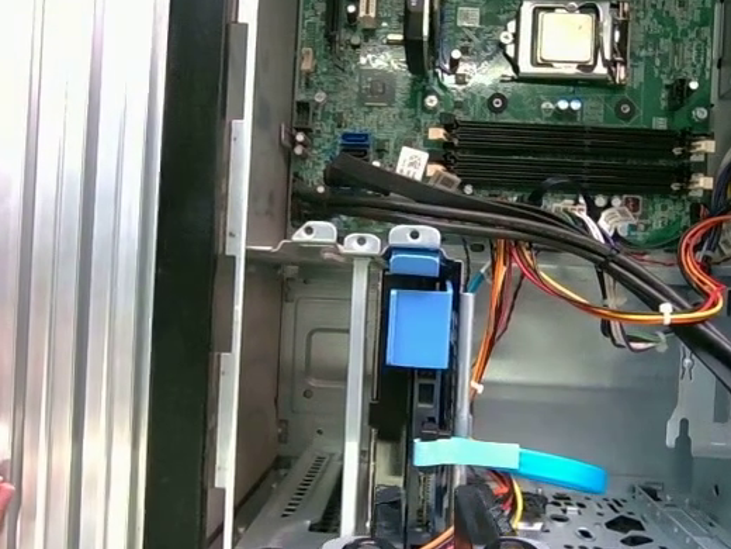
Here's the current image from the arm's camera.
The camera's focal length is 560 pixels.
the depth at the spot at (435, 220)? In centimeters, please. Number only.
25.7
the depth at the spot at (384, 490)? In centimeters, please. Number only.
19.2
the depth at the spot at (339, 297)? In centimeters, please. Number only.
34.8
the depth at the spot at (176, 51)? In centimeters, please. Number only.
18.1
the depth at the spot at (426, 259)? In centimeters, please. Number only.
18.2
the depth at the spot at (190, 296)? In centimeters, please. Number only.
17.9
